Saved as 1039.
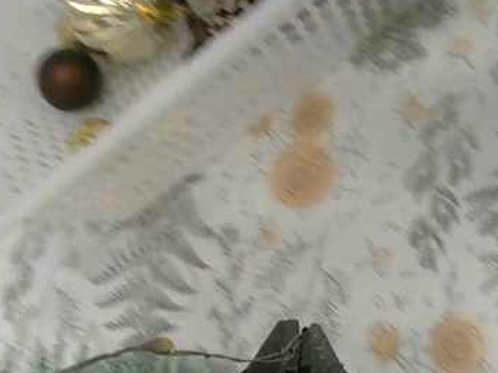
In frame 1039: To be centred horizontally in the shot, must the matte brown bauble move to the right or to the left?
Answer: right
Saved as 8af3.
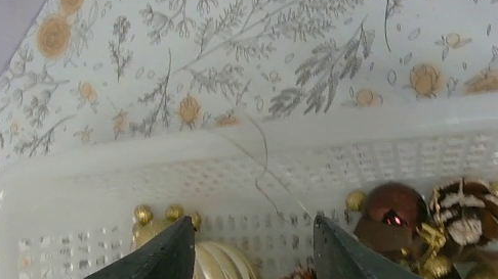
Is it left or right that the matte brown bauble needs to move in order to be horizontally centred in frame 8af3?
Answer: left
